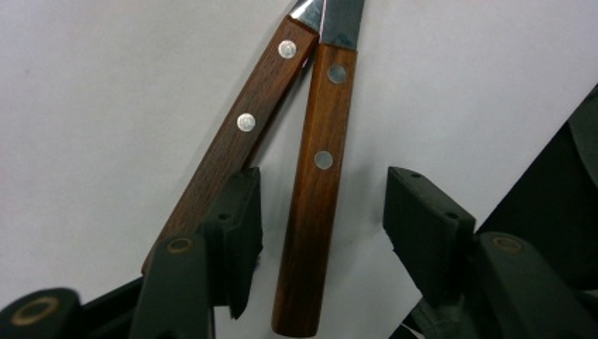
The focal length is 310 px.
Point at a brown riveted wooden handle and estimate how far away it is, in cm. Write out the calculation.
Position in the image: (299, 290)
Endpoints: (294, 188), (336, 194)
Apparent size = sqrt((336 - 294)^2 + (194 - 188)^2) = 42 px
Physical size: about 1.4 cm
Distance = focal length * physical size / apparent size = 310 * 1.4 / 42 = 10.3 cm
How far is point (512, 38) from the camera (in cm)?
11.1
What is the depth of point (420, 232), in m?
0.076
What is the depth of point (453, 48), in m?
0.110
